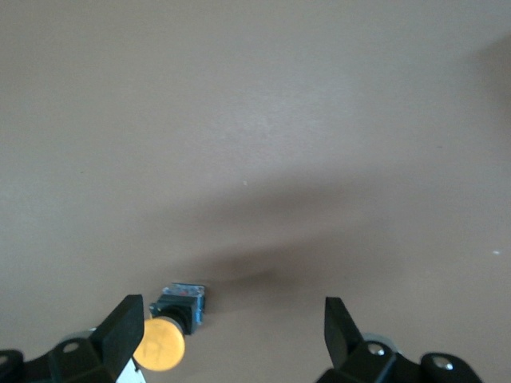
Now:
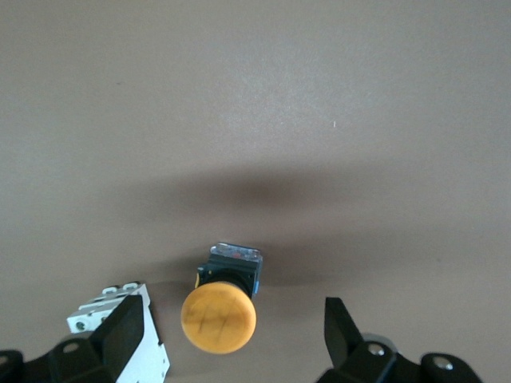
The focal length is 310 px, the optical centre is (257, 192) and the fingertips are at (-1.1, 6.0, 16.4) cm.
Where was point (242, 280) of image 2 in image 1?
[181, 314]
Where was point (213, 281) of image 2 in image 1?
[159, 316]
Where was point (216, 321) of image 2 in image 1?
[155, 347]
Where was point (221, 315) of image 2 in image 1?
[157, 342]
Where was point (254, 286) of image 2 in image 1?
[193, 316]
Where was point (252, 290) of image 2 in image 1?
[191, 319]
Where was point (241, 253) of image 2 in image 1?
[187, 290]
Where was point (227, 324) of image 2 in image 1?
[162, 348]
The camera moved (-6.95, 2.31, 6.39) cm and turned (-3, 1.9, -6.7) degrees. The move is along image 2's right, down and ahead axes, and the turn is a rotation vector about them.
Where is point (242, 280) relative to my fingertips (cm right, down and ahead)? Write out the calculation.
Match in image 1: (181, 314)
Lens distortion: small
With the camera's turn undone = (181, 314) rotated by (3, -1.9, 6.7) degrees = (159, 287)
Parallax in x = 159 - 242 = -83 px
Pixels from centre = 159 - 257 = -98 px
Depth = (focal length × move right - pixels from centre × move ahead) / parallax = (310 × (-6.95) - (-98) × 6.39) / (-83) = (-2154.5 - (-626.22)) / (-83) = -1528.28 / (-83) = 18.4 cm
Right of the camera = (x - centre x) × depth / focal length = (242 - 257) × 18.4 / 310 = -0.9 cm
Down from the camera = (y - centre y) × depth / focal length = (280 - 192) × 18.4 / 310 = 5.2 cm
Offset = (right, down, depth) - fingertips = (-0.9, 5.2, 18.4) - (-1.1, 6.0, 16.4) = (0.2, -0.8, 2.0) cm
If I closed now, would that point be between the fingertips? no
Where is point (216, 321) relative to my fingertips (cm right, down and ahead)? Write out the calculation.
Match in image 1: (155, 347)
Lens distortion: small
With the camera's turn undone = (155, 347) rotated by (3, -1.9, 6.7) degrees = (130, 316)
Parallax in x = 130 - 216 = -86 px
Pixels from centre = 130 - 257 = -127 px
Depth = (focal length × move right - pixels from centre × move ahead) / parallax = (310 × (-6.95) - (-127) × 6.39) / (-86) = (-2154.5 - (-811.53)) / (-86) = -1342.97 / (-86) = 15.6 cm
Right of the camera = (x - centre x) × depth / focal length = (216 - 257) × 15.6 / 310 = -2.1 cm
Down from the camera = (y - centre y) × depth / focal length = (321 - 192) × 15.6 / 310 = 6.5 cm
Offset = (right, down, depth) - fingertips = (-2.1, 6.5, 15.6) - (-1.1, 6.0, 16.4) = (-1.0, 0.5, -0.8) cm
If I closed now, would that point be between the fingertips? yes
